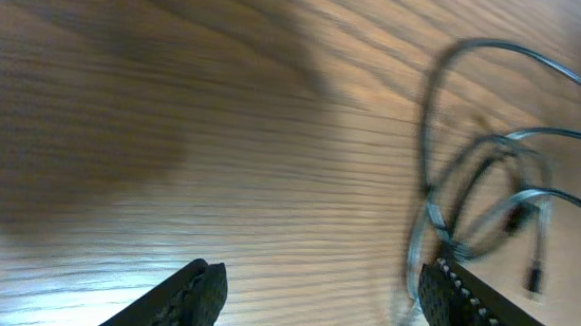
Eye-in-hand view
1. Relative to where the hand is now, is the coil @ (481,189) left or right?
right
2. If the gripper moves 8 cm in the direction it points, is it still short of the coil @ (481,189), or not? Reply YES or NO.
YES
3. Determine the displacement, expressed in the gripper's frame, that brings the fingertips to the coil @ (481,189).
right by 10.8 cm, down by 5.1 cm and forward by 13.2 cm
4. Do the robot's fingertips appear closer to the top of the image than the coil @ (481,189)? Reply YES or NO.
NO
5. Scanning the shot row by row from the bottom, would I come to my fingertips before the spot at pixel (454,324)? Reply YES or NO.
NO
